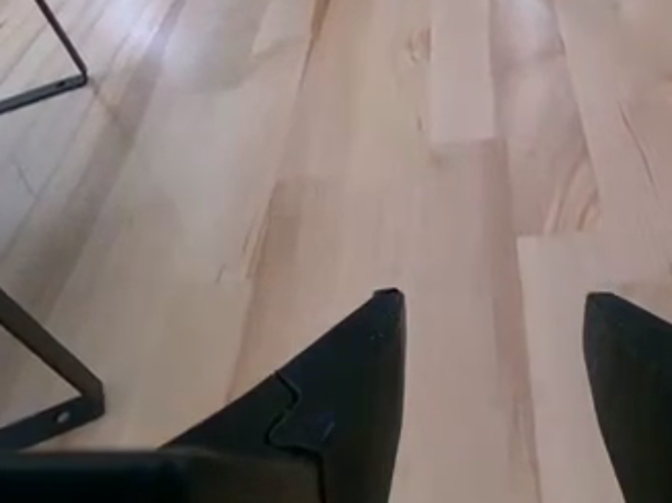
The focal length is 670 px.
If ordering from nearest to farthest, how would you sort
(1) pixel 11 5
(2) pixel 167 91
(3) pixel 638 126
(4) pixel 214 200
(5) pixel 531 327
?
(5) pixel 531 327 < (3) pixel 638 126 < (4) pixel 214 200 < (2) pixel 167 91 < (1) pixel 11 5

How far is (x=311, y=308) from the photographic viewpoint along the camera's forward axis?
0.34 metres

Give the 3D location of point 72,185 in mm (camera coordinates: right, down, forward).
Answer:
(-168, -44, 458)

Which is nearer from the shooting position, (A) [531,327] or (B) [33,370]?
(A) [531,327]

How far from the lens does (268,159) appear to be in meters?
0.43

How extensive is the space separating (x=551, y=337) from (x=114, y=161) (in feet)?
1.03

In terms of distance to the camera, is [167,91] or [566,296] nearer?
[566,296]

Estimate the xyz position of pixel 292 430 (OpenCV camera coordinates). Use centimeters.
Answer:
(-0.4, 1.7, 6.6)

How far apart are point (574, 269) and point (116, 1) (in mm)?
505

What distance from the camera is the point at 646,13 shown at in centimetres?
43.0

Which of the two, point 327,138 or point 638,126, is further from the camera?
point 327,138

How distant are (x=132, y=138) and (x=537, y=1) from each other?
30.7 cm

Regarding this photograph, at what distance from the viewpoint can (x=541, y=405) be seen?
0.28 metres

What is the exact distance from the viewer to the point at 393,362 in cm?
9.2

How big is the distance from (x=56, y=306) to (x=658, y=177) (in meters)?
0.33

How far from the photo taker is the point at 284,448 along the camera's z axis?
0.206 ft

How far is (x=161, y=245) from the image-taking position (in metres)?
0.40

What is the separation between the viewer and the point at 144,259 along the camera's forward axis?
39.6 cm

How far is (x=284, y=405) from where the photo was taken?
71mm

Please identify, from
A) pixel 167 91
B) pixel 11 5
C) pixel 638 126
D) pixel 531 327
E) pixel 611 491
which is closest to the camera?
pixel 611 491

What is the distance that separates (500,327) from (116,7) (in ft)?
1.61

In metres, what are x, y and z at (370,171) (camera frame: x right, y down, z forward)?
(0.022, -0.048, 0.396)
